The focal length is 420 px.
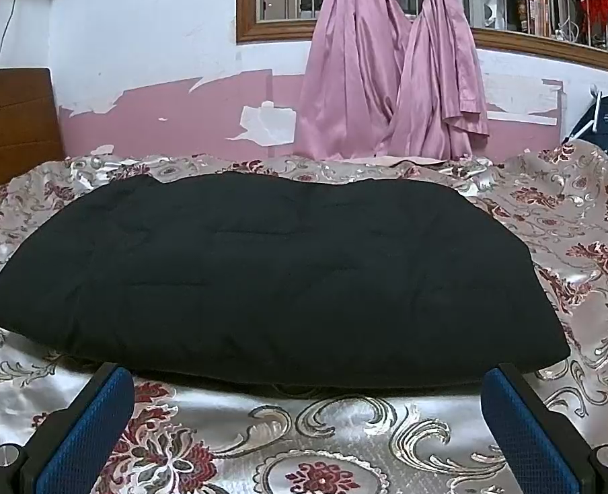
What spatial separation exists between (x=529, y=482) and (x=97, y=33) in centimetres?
192.7

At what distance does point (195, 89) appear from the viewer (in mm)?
1501

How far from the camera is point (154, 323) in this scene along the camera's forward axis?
308mm

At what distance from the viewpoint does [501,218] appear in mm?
834

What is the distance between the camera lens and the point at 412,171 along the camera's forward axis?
1.093m

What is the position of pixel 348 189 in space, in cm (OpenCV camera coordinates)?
(4.7, -6.1, 43.5)

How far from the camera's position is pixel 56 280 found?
13.26 inches

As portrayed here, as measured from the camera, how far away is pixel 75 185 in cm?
130.7

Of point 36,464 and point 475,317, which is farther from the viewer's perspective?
point 475,317

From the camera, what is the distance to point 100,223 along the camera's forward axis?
397 millimetres

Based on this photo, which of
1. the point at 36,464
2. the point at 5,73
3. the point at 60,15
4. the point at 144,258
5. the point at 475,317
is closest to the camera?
the point at 36,464

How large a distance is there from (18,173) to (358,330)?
1572mm

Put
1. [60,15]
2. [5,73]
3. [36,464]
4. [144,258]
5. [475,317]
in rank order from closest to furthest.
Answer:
1. [36,464]
2. [475,317]
3. [144,258]
4. [5,73]
5. [60,15]

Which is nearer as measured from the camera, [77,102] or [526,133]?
[526,133]

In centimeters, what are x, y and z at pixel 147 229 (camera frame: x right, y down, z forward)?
(-15.0, -1.7, 37.7)

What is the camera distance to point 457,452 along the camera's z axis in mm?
254

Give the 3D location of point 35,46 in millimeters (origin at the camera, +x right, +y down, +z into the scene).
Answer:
(-1183, -886, 1387)

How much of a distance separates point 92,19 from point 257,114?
0.888 m

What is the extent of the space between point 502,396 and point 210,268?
263 mm

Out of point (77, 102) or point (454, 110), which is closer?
point (454, 110)

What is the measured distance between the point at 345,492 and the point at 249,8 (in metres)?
1.573

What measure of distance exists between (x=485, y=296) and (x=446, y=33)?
1.307 metres

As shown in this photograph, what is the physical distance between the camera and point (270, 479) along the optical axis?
23.7 centimetres
